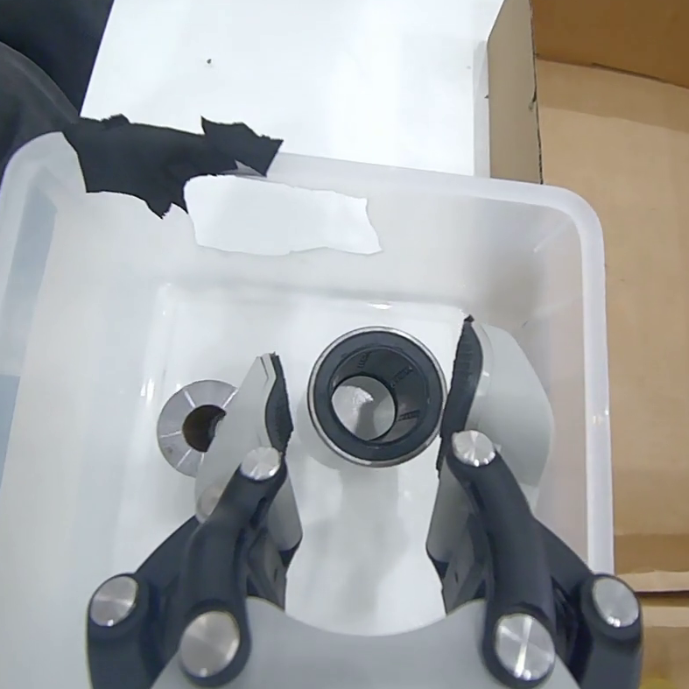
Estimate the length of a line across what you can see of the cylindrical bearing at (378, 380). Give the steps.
True size ≈ 5.0 cm
Edges: (361, 463), (389, 329)
Apparent size = √((389 - 361)² + (463 - 329)²) = 137 px
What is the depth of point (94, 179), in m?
0.142
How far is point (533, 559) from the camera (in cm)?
6.9
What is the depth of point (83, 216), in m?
0.156
